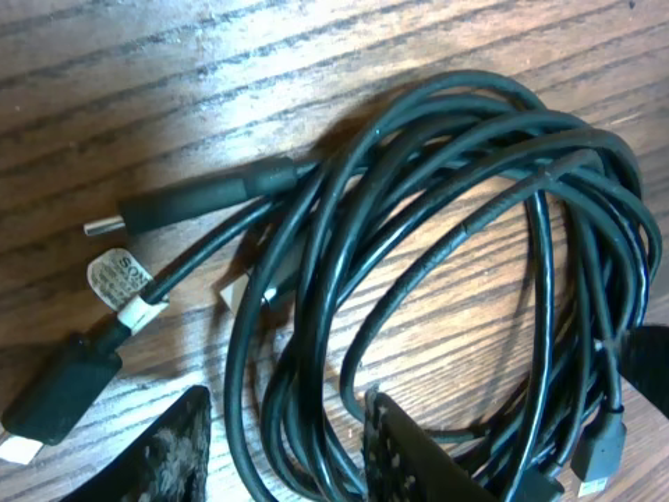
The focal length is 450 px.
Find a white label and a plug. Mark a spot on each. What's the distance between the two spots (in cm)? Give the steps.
White label: at (117, 274), depth: about 9.1 cm
Plug: at (594, 460), depth: about 16.2 cm
Offset in the image plane: about 16.0 cm
Depth offset = 16.2 - 9.1 = 7.1 cm
Straight-line distance = sqrt(offset in the image plane^2 + depth offset^2) = sqrt(16.0^2 + 7.1^2) = 17.5 cm
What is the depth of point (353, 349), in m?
0.114
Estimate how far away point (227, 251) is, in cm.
10.0
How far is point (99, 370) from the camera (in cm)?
9.0
